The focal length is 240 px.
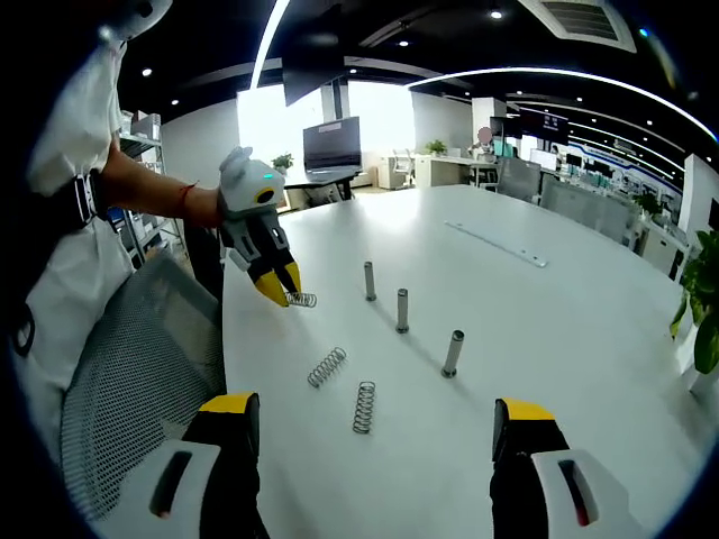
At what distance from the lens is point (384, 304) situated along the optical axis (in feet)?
1.13

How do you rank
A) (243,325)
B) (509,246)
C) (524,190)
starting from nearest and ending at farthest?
(243,325) → (509,246) → (524,190)

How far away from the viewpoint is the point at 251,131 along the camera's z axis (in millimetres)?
3039

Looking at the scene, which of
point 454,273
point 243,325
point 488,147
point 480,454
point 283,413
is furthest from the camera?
point 488,147

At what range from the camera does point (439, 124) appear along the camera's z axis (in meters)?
4.53

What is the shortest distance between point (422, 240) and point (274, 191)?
0.36 metres

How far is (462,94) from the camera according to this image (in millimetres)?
4310

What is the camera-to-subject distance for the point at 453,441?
171mm

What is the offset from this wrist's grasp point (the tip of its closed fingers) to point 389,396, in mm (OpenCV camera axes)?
(15, 48, 94)

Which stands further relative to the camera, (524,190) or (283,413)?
(524,190)

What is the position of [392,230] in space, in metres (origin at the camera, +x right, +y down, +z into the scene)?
(0.057, -0.142, 0.588)

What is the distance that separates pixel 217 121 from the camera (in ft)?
8.61

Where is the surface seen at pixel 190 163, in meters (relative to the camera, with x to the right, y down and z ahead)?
(-2.978, -2.055, 2.714)

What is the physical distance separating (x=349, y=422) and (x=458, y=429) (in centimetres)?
10.2

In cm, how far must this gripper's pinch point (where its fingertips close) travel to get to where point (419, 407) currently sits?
10.7

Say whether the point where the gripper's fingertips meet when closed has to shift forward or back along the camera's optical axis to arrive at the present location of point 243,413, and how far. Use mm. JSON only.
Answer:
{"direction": "back", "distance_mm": 48}

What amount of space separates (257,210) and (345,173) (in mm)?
736

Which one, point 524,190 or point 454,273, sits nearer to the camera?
point 454,273

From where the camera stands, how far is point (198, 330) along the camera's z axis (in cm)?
29.7

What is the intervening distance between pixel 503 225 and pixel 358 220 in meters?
0.43

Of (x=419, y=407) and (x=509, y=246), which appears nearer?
(x=419, y=407)

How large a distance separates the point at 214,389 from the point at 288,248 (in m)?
0.21

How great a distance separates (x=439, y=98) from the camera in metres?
4.21

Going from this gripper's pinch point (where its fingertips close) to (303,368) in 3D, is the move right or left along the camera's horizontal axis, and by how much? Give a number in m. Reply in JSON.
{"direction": "left", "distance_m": 0.079}

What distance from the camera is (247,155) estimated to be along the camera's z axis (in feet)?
0.72

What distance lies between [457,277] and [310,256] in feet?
0.98

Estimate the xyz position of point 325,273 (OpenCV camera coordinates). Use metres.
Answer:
(-0.082, -0.025, 0.430)
